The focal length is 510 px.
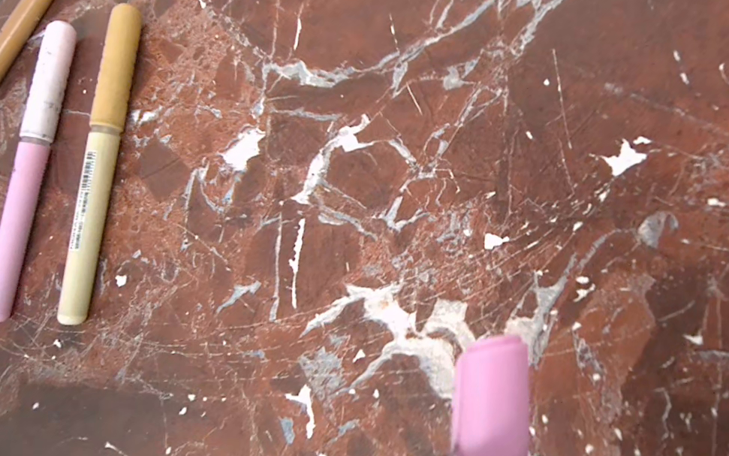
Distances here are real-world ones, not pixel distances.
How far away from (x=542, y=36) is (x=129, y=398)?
21.4 cm

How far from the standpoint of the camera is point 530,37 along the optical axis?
0.171 metres

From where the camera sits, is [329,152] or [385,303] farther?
[329,152]

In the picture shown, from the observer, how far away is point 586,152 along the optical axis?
0.506 feet

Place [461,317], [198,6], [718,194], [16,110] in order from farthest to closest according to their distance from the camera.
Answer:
[16,110] → [198,6] → [461,317] → [718,194]

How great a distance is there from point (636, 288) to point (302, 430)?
12.5 cm

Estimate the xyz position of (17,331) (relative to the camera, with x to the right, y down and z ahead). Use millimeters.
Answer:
(-156, 44, 286)

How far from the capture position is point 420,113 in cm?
19.0

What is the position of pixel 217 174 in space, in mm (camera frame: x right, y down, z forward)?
(-60, -22, 238)

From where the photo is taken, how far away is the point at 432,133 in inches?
7.32

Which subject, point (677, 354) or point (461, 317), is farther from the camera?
point (461, 317)

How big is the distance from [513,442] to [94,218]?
22.9 cm

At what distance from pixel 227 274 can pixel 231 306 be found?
0.040 feet

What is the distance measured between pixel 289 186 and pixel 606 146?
4.91 inches

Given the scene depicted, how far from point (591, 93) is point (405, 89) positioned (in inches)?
2.81

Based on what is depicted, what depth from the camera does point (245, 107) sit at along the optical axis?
0.236 m

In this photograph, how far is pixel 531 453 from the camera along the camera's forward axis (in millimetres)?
150

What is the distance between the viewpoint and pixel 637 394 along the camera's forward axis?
13.7 cm

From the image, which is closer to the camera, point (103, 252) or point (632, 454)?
point (632, 454)

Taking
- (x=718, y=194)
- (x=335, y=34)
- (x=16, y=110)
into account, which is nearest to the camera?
(x=718, y=194)

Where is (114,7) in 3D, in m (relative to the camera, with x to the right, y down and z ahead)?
(-0.116, -0.101, 0.274)

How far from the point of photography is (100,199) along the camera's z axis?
263 mm

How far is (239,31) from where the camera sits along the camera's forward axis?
246 mm
